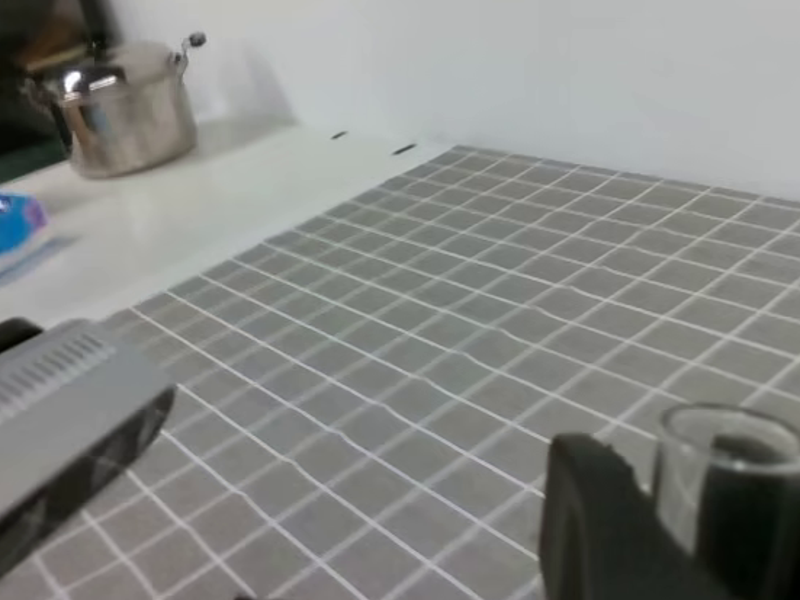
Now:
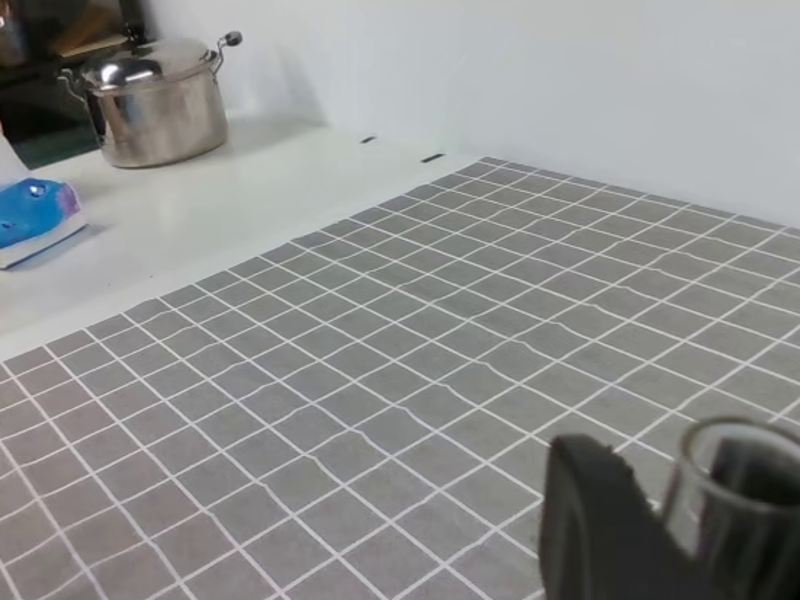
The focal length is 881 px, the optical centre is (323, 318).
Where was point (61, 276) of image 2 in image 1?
[31, 291]
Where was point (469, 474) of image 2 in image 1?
[451, 467]
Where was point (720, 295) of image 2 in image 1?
[699, 269]
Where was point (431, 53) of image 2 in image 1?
[396, 42]
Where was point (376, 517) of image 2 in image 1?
[358, 519]
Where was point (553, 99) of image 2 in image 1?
[521, 81]
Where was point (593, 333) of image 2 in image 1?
[571, 315]
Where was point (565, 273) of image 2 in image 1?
[540, 257]
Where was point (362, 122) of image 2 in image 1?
[332, 118]
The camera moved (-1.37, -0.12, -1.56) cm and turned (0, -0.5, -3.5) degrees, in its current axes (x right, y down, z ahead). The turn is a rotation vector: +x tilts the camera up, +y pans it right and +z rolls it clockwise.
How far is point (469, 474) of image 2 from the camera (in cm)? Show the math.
Same point in image 1: (451, 467)
Lens distortion: small
Corrected for the turn = (451, 467) rotated by (0, 0.5, 3.5) degrees = (450, 475)
Parallax in x = 450 - 469 = -19 px
Pixels from centre = 450 - 323 = 127 px
Depth = (focal length * move right - pixels from centre * move ahead) / parallax = (881 * (-1.37) - 127 * (-1.56)) / (-19) = (-1206.97 - (-198.12)) / (-19) = -1008.85 / (-19) = 53.1 cm
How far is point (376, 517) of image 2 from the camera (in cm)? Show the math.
Same point in image 1: (358, 519)
Lens distortion: small
Corrected for the turn = (358, 519) rotated by (0, 0.5, 3.5) degrees = (353, 521)
Parallax in x = 353 - 376 = -23 px
Pixels from centre = 353 - 323 = 30 px
Depth = (focal length * move right - pixels from centre * move ahead) / parallax = (881 * (-1.37) - 30 * (-1.56)) / (-23) = (-1206.97 - (-46.8)) / (-23) = -1160.17 / (-23) = 50.4 cm
